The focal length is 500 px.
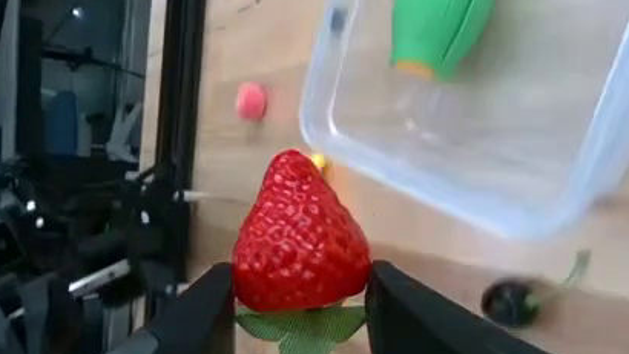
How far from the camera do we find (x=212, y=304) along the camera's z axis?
0.081m

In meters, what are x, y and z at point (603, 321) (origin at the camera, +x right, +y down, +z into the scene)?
(0.126, 0.064, 0.229)

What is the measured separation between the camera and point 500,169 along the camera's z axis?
0.894ft

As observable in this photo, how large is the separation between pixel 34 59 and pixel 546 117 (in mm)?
976

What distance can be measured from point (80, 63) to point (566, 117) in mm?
3561

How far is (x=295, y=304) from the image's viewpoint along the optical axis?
0.100 meters

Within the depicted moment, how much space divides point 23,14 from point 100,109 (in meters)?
2.543

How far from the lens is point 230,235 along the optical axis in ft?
1.608

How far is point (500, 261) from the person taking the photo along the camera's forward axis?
268mm

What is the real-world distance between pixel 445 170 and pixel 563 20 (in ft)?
0.310

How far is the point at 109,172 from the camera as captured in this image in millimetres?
959

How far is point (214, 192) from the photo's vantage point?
522mm

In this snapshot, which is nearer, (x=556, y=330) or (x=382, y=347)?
(x=382, y=347)

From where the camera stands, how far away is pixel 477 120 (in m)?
0.285

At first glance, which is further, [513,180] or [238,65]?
[238,65]

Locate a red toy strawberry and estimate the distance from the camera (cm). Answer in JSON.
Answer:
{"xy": [298, 253], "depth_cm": 10.1}

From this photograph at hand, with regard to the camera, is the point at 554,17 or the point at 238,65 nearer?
the point at 554,17

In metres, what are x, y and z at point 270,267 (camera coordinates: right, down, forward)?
(-0.009, 0.018, 0.100)
